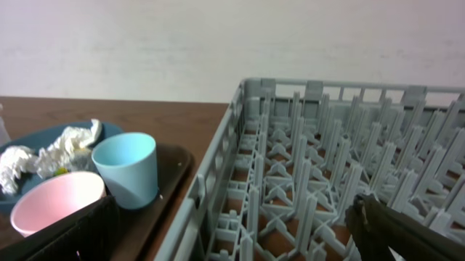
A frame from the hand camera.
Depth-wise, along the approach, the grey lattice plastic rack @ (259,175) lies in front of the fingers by 16.8 centimeters.
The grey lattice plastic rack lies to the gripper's right.
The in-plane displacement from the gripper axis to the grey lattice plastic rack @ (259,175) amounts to 3.4 centimeters to the right and 10.0 centimeters down.
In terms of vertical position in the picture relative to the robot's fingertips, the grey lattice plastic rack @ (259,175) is further up.
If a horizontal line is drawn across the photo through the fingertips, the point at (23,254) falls below it.
